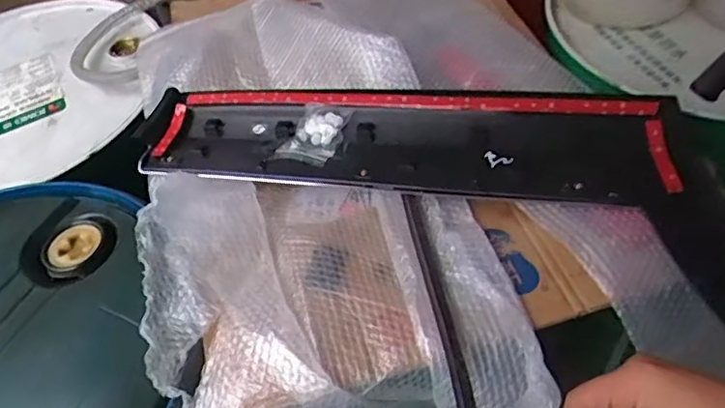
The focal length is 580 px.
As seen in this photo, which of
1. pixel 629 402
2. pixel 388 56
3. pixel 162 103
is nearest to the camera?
pixel 629 402

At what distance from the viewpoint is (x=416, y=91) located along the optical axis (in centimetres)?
81.5

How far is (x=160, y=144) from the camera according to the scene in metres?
0.854

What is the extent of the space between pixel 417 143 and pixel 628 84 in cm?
34.2

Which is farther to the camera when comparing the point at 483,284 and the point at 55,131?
the point at 55,131

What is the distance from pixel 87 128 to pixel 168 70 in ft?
0.573

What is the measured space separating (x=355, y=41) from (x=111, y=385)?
1.828ft

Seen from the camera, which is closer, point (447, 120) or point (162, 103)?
point (447, 120)

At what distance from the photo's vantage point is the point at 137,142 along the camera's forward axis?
867 millimetres

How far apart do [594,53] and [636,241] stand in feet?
1.183

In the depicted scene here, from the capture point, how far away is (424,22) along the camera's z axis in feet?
3.314

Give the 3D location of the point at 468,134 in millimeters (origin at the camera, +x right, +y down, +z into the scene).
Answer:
(142, -93, 777)

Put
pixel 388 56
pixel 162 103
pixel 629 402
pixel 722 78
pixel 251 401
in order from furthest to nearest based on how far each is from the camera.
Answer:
pixel 162 103 > pixel 388 56 > pixel 722 78 > pixel 251 401 > pixel 629 402

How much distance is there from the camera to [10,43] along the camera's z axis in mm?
1181

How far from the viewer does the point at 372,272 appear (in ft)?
2.290

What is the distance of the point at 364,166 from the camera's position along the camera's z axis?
0.767 m

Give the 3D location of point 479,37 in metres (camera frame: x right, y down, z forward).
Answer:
(0.198, -0.280, 0.975)

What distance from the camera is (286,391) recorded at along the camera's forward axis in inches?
23.74

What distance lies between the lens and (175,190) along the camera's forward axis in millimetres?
772

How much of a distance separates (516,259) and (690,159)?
284 mm

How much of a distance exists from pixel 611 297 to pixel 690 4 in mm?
531

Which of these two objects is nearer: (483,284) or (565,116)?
(483,284)

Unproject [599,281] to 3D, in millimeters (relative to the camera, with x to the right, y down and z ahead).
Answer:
(258, 85, 630)
